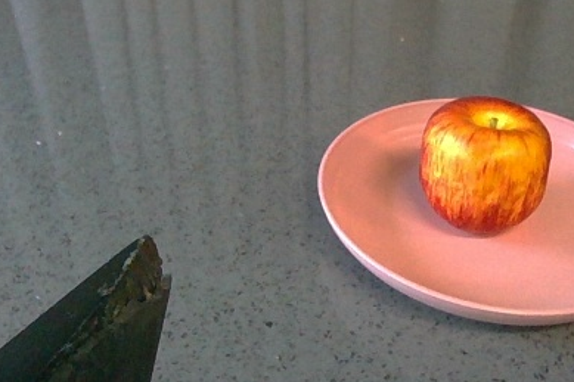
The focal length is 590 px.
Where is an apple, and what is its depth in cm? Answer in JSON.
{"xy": [484, 145], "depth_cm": 29.5}
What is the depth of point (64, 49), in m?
0.56
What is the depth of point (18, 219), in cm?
34.1
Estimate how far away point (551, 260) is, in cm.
31.3
